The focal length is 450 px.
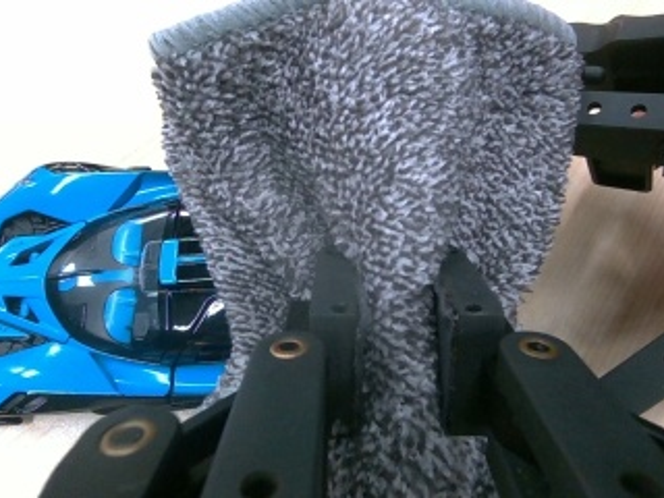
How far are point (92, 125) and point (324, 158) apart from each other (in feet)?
0.361

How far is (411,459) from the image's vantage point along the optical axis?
0.076 metres

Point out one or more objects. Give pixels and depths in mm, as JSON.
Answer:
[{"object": "blue car", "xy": [61, 281], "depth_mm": 115}, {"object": "grey cloth", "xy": [362, 156], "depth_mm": 85}]

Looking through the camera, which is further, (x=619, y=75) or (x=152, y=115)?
(x=152, y=115)

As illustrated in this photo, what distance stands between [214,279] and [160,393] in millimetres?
34

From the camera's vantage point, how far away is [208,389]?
10.7cm

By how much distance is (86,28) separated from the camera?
17.1cm

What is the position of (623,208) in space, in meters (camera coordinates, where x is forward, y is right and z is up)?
(0.178, 0.118, 0.016)

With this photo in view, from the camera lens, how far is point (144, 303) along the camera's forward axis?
0.111 metres

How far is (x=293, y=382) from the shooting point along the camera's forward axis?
0.062 meters

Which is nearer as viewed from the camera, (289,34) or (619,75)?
(289,34)

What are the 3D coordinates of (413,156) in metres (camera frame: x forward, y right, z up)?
(0.083, 0.015, 0.017)

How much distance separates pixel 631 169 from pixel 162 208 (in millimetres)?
137

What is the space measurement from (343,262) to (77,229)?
0.254 feet

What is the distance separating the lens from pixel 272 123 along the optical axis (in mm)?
90

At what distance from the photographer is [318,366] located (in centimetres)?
6.4

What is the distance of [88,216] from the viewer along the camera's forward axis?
4.82 inches

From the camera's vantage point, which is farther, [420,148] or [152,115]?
[152,115]
